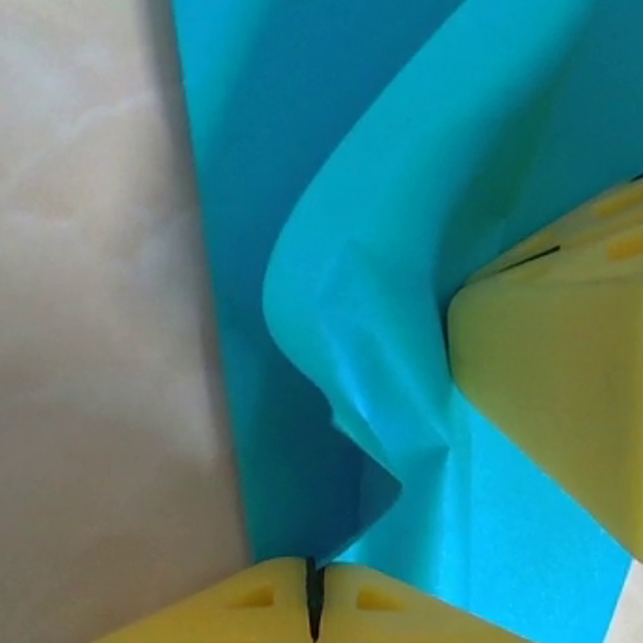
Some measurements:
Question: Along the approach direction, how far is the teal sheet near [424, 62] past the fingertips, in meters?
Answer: 0.036

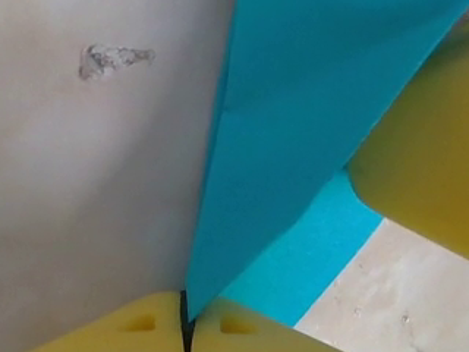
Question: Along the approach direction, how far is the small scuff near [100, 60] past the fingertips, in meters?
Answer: 0.019

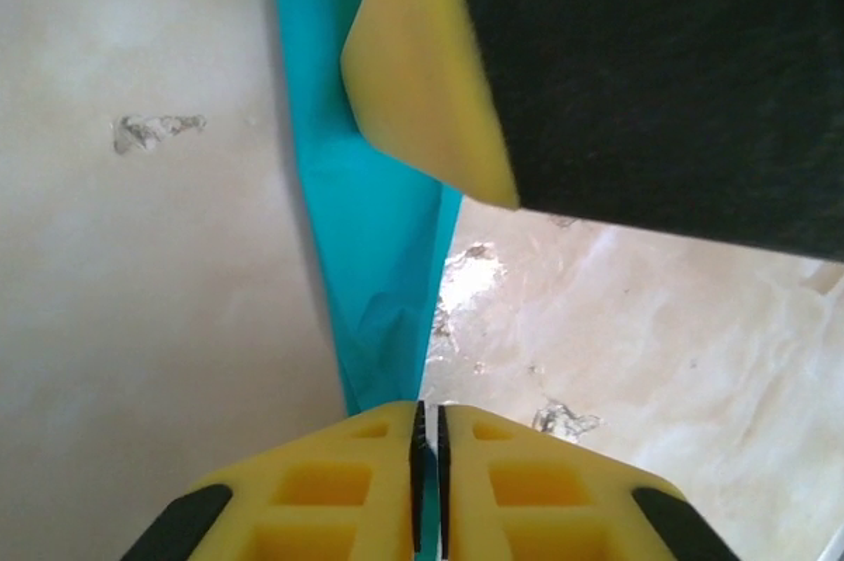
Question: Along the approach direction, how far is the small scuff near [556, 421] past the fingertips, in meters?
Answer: 0.018

